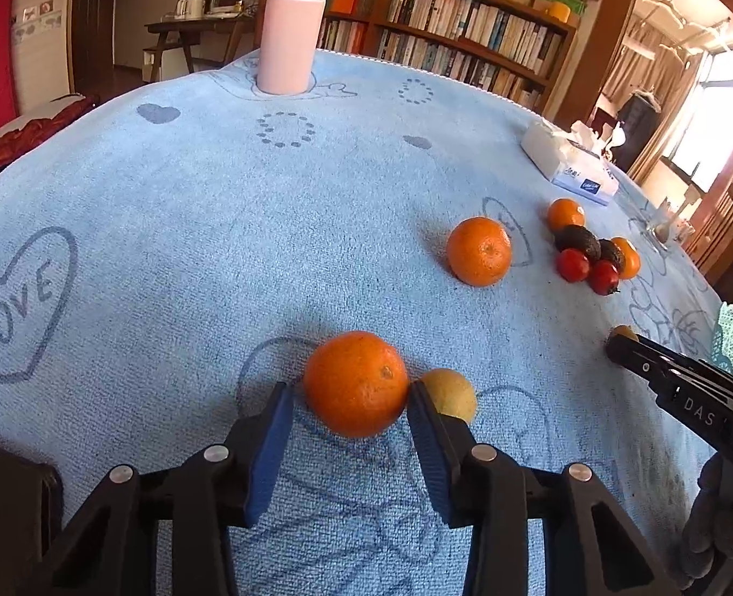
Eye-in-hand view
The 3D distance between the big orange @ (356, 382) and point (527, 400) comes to 10.3 centimetres.
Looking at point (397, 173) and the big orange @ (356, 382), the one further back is point (397, 173).
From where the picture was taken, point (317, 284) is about 16.0 centimetres away.
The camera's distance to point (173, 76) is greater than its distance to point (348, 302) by 186.6 centimetres.
